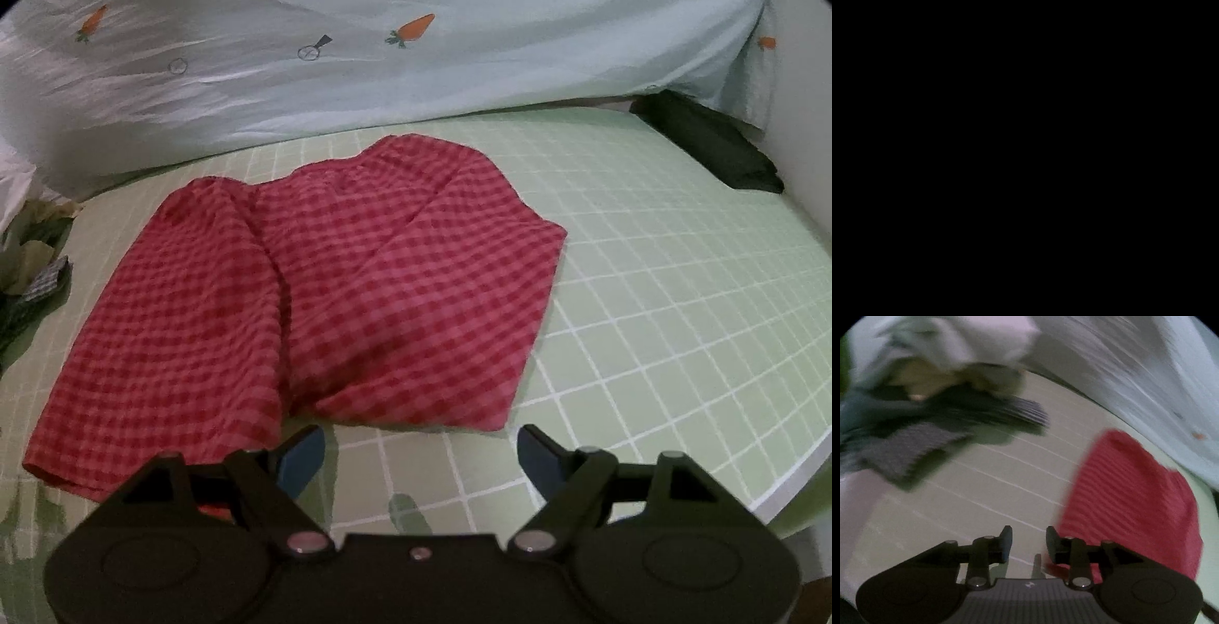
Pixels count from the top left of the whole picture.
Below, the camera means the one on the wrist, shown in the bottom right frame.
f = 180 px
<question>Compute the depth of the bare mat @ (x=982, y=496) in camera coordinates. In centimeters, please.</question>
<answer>21.8</answer>
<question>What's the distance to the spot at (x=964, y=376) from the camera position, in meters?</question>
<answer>0.238</answer>
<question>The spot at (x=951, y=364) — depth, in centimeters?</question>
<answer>15.3</answer>
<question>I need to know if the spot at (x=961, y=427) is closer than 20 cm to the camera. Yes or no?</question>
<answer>No.</answer>
